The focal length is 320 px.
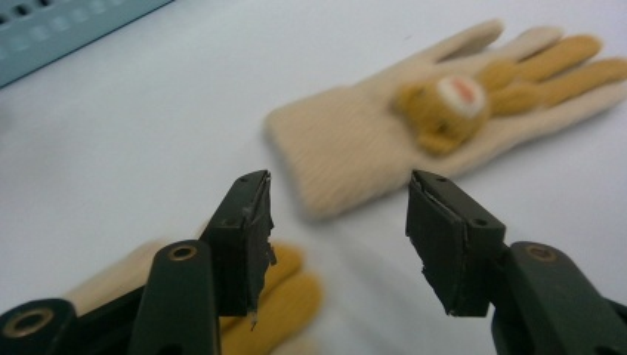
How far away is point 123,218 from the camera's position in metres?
0.165

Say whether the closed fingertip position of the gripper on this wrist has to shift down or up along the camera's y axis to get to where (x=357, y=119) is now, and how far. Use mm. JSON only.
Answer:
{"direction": "up", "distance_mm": 36}

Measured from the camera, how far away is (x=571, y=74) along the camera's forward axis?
0.173m

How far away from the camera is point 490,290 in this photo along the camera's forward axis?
0.070 meters

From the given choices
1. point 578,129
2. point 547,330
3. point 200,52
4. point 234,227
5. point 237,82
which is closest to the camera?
point 547,330

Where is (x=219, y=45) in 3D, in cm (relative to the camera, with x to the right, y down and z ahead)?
(-7.0, -10.0, 24.1)

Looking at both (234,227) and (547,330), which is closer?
(547,330)

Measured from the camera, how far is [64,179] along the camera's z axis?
18.2 centimetres

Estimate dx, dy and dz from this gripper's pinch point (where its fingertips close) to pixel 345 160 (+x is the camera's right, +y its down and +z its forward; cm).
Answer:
(0.6, -1.4, 3.5)

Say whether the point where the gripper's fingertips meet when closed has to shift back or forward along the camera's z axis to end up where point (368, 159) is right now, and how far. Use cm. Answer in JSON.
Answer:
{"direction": "forward", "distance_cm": 3.5}

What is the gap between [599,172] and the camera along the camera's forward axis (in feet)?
0.508

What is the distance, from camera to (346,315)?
5.09 inches

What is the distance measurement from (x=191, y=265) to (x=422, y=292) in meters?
0.102

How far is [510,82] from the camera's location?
16.8 cm

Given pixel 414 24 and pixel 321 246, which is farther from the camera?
pixel 414 24

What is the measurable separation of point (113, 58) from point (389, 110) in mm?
216

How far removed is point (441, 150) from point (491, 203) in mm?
35

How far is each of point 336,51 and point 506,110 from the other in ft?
0.388

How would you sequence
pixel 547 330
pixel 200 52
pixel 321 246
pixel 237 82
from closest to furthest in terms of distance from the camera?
1. pixel 547 330
2. pixel 321 246
3. pixel 237 82
4. pixel 200 52

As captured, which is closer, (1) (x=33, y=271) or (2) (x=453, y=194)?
(2) (x=453, y=194)

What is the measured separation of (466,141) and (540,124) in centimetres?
4.1

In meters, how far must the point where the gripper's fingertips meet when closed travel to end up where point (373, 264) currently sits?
0.045

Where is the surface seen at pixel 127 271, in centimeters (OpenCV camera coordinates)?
(-8.3, 4.2, 14.4)

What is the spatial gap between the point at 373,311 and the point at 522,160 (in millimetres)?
108

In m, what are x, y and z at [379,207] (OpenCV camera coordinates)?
(0.032, 0.015, 0.154)

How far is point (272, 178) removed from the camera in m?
0.170

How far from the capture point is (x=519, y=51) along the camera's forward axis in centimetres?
18.7
